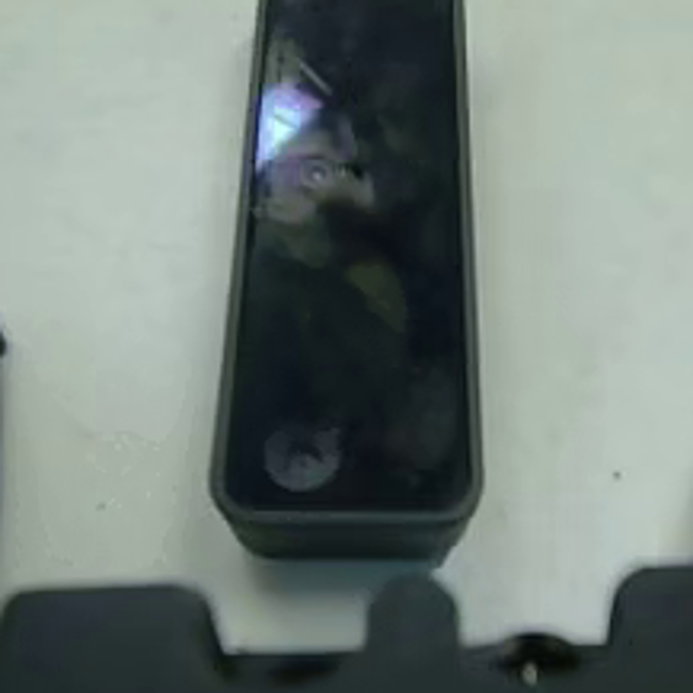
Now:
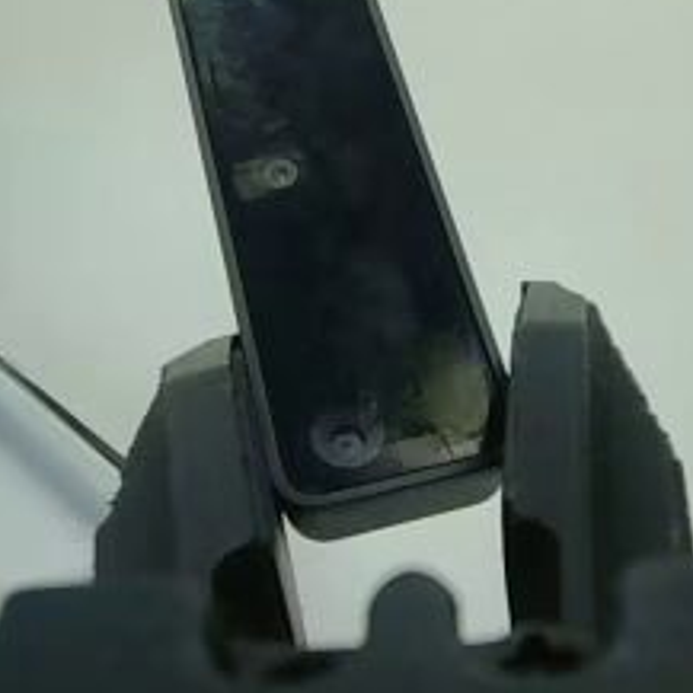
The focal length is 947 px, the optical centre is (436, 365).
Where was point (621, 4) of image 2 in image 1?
out of view
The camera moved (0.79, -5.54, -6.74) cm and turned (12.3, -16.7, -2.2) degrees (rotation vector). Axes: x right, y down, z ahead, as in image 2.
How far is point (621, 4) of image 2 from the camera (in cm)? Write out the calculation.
Same point in image 1: out of view, so can't triangulate
Depth: about 35.4 cm
